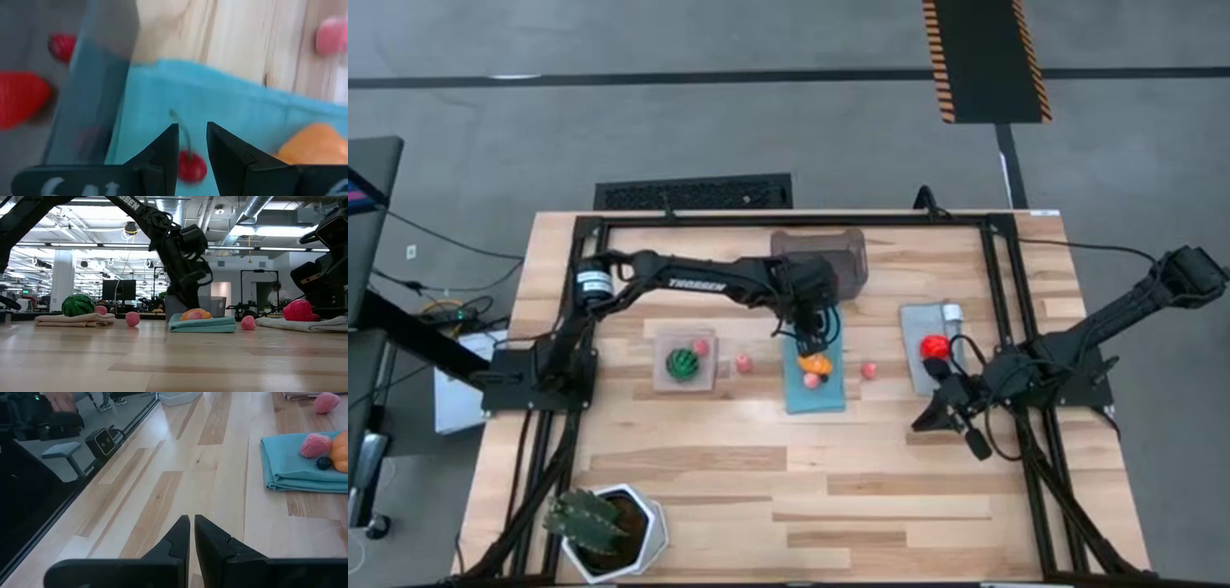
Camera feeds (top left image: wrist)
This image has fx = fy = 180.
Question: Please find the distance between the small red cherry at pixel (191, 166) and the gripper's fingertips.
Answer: about 1.0 in

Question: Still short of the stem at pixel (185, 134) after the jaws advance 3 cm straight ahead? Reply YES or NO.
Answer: NO

